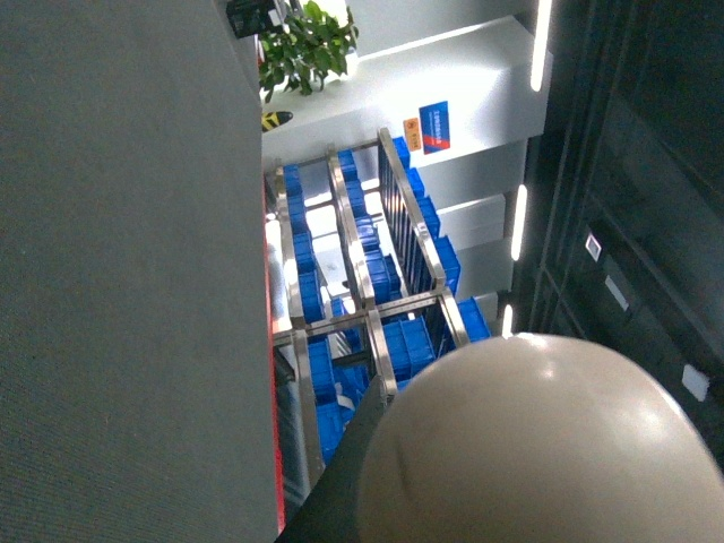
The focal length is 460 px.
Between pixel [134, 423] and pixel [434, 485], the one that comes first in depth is pixel [434, 485].
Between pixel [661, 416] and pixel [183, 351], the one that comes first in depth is pixel [661, 416].
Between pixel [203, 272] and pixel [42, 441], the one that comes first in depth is pixel [42, 441].
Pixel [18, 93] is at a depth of 325 mm.
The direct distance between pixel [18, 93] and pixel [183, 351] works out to 264 mm.
